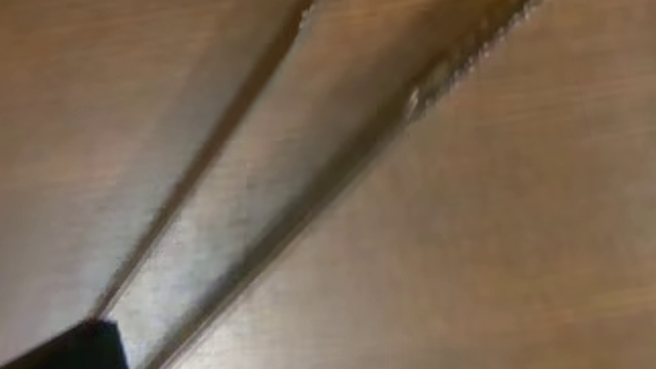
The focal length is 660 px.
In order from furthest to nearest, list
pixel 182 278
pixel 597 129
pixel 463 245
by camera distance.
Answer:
pixel 182 278
pixel 463 245
pixel 597 129

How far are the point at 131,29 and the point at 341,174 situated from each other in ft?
0.21

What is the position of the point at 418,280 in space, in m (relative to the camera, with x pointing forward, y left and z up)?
(0.198, -0.027, -0.028)

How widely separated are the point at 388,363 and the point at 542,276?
5.8 centimetres

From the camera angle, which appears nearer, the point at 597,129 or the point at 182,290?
the point at 597,129

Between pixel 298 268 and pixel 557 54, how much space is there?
0.10 m

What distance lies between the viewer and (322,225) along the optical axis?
0.20m

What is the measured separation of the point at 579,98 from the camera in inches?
6.44

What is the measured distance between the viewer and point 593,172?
0.17 m

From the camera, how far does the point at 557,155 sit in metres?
0.17

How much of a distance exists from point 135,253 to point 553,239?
12.2 cm

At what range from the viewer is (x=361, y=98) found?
174 millimetres

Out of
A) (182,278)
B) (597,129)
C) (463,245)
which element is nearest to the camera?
(597,129)

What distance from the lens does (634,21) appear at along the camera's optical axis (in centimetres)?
15.2

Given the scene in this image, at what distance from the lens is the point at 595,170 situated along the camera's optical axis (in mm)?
172

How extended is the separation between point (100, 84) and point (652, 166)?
150mm

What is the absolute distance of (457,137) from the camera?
175 mm

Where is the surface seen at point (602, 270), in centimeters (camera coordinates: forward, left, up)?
(18.6, -8.0, -2.6)

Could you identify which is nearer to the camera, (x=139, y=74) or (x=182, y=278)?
(x=139, y=74)

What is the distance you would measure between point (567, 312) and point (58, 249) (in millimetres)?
152

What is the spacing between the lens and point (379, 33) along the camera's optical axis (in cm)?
16.5

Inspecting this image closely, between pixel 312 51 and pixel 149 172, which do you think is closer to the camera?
pixel 312 51

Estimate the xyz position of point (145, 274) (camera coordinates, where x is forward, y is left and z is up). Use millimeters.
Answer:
(213, 53, -26)
